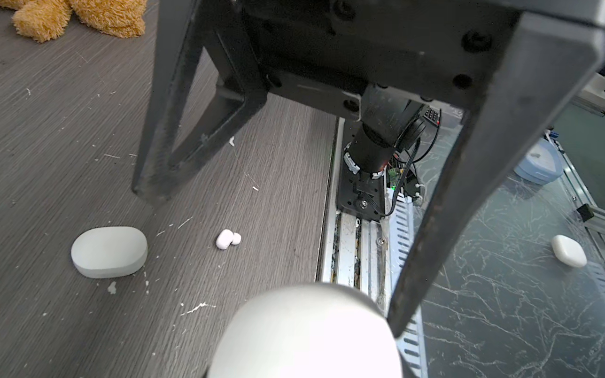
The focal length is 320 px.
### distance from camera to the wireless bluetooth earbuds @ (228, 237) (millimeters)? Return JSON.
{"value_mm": 347}

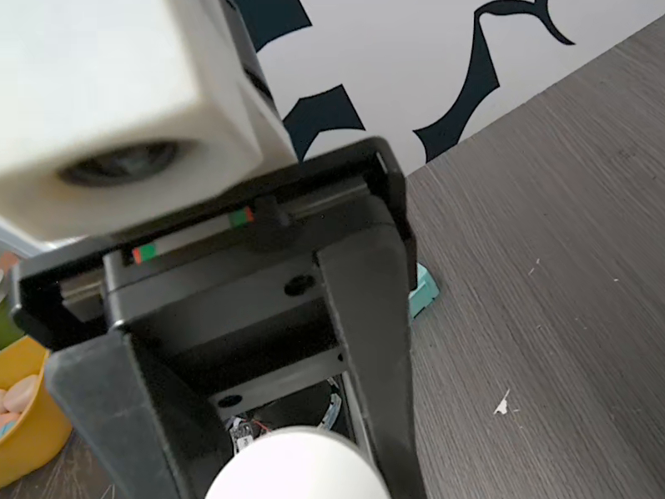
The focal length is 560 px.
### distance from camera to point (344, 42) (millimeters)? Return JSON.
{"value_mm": 643}

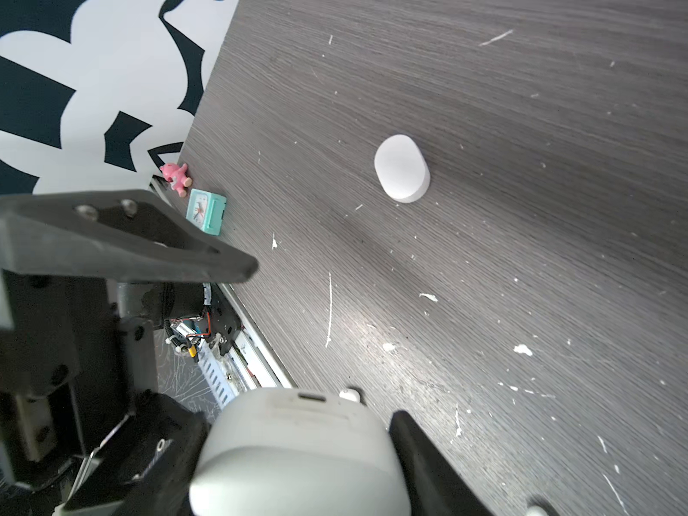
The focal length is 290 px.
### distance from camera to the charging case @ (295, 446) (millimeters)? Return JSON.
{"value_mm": 67}

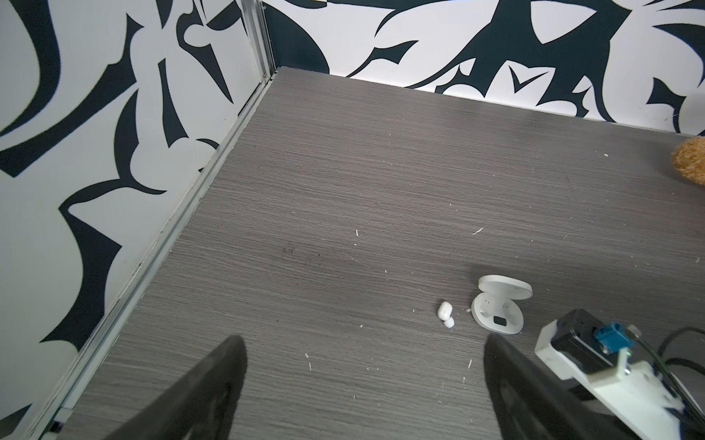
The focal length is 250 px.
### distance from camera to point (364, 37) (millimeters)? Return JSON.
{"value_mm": 543}

